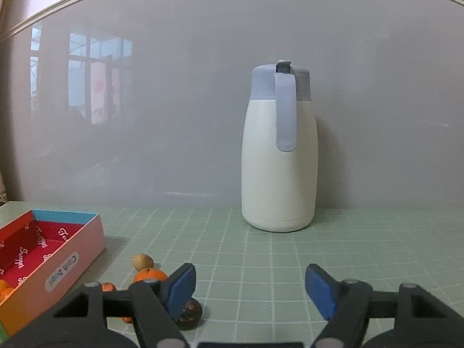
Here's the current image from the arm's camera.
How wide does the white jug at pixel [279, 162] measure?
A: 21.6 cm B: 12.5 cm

B

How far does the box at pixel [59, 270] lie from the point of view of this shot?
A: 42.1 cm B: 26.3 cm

B

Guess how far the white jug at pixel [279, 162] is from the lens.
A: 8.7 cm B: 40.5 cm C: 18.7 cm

B

